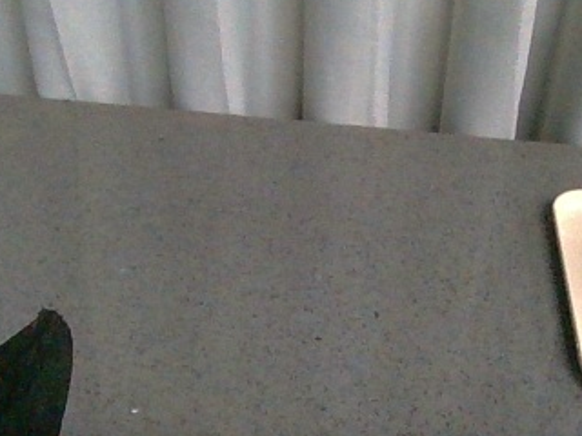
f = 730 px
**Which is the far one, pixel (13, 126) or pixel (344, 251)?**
pixel (13, 126)

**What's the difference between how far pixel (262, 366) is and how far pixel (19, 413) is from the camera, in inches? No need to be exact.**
13 in

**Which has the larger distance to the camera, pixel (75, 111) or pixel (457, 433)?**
pixel (75, 111)

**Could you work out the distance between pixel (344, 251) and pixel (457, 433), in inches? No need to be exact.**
7 in

